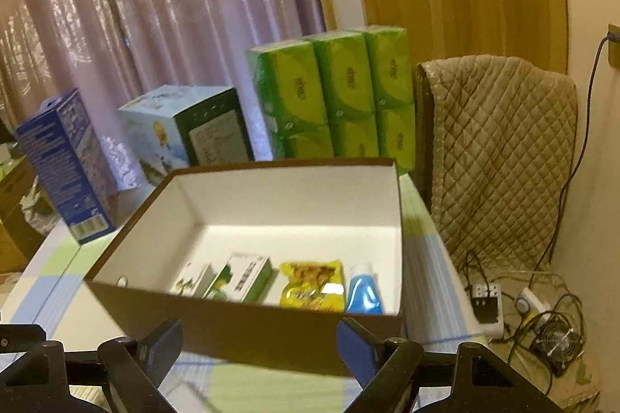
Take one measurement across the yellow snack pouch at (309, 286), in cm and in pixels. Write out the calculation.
Physical span ≈ 7.2 cm
Edge pixels: (285, 286), (344, 286)
Apparent span = 344 - 285 = 59 px
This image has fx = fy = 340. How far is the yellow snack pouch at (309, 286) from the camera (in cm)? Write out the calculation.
Depth = focal length × physical span / apparent span = 340 × 7.2 / 59 = 41.5 cm
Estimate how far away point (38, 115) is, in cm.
46.5
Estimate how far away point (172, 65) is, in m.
1.326
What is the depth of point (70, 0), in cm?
106.2
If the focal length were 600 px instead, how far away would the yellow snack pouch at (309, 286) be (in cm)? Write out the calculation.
Depth = focal length × physical span / apparent span = 600 × 7.2 / 59 = 73.2 cm
